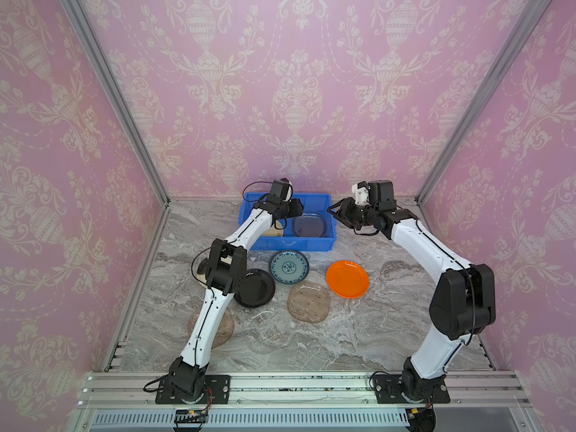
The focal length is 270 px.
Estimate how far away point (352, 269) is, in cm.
98.0
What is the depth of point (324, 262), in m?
1.024
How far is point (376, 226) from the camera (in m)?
0.694
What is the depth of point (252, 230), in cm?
74.1
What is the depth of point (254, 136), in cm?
102.2
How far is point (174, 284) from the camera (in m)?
0.971
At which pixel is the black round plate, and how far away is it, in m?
(247, 291), 0.937 m
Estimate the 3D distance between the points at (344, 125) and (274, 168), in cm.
32.7
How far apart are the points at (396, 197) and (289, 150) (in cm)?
57.9
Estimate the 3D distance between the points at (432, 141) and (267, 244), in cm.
75.9
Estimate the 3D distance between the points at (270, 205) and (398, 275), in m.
0.551
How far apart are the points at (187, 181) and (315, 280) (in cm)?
71.0
